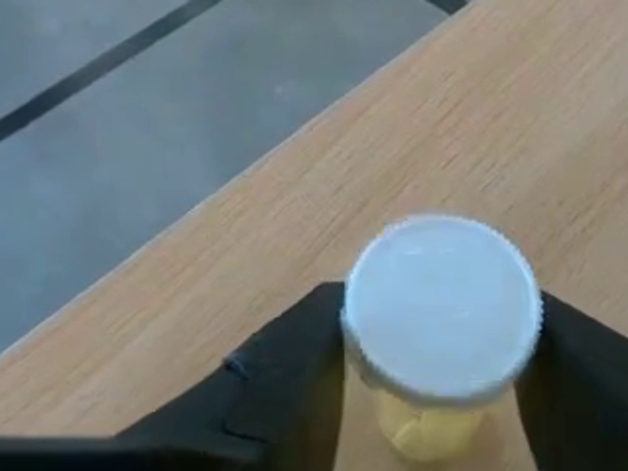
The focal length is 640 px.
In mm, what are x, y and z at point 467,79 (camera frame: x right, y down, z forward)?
(46, -47, 187)

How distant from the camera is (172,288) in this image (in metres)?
0.16

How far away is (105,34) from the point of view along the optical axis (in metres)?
1.77

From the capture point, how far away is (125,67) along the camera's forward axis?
1684 millimetres

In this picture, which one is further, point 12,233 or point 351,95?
point 12,233

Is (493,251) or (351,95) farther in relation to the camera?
(351,95)

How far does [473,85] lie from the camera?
0.18 meters

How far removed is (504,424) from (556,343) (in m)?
0.05

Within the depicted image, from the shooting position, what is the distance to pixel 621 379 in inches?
2.74

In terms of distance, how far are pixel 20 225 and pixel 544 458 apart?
1.54m

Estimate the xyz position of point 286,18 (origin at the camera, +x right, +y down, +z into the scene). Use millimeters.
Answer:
(-71, -577, 1685)

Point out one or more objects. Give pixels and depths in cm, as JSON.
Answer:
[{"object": "yellow medicine bottle", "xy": [439, 339], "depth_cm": 8.3}]

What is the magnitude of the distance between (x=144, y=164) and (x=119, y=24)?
0.53 metres

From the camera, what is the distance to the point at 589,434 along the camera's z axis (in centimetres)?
7.5

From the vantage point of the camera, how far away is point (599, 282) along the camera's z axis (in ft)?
0.47

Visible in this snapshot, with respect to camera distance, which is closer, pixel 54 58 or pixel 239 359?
pixel 239 359

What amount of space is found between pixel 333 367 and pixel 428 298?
0.051 ft

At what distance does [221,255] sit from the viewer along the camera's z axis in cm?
16.6
